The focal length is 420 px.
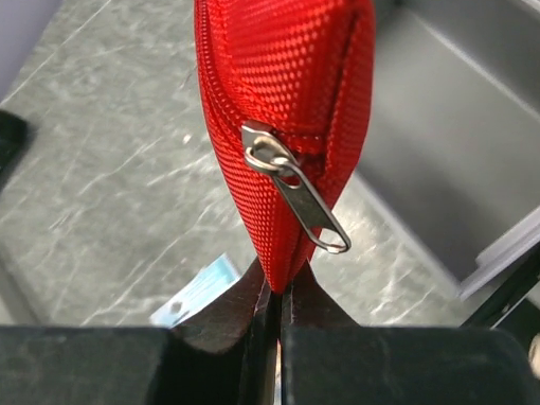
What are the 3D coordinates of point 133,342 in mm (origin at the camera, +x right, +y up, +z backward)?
(-11, -11, -34)

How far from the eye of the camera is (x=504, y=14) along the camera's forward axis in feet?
0.892

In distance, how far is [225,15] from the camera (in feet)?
0.269

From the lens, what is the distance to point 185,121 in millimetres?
479

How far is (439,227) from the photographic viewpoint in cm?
34.4

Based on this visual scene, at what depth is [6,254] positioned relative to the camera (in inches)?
21.45

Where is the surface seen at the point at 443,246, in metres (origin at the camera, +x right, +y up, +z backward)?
(0.145, -0.037, -0.339)

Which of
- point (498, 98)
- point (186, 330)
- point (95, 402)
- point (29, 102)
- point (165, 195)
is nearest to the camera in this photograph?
point (95, 402)

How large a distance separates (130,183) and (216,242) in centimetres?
13.7

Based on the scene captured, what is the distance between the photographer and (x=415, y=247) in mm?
238

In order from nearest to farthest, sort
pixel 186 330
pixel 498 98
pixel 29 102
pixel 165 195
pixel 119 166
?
pixel 186 330 < pixel 498 98 < pixel 165 195 < pixel 119 166 < pixel 29 102

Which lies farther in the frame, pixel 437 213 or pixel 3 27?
pixel 3 27

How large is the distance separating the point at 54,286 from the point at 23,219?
0.107 m

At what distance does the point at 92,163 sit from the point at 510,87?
1.512 feet

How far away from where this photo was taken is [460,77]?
1.195 ft

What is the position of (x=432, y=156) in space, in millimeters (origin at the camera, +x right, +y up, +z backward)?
(144, 41, -360)

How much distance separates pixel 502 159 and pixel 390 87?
0.122m

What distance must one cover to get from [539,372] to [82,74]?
23.39 inches

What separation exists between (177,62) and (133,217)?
191 millimetres

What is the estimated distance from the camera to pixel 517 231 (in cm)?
22.6

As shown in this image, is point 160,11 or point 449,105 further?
point 160,11

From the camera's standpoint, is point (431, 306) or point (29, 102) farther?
point (29, 102)

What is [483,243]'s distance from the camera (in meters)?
0.328
